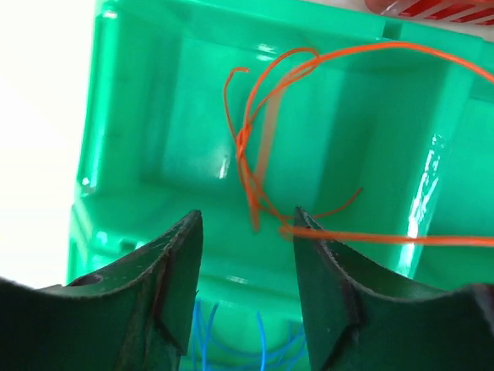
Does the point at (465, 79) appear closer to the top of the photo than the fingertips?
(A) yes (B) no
(A) yes
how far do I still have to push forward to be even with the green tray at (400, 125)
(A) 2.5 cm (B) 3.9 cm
(B) 3.9 cm
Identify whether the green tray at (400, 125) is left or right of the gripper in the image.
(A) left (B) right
(B) right
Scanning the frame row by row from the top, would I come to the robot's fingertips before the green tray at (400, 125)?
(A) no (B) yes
(A) no
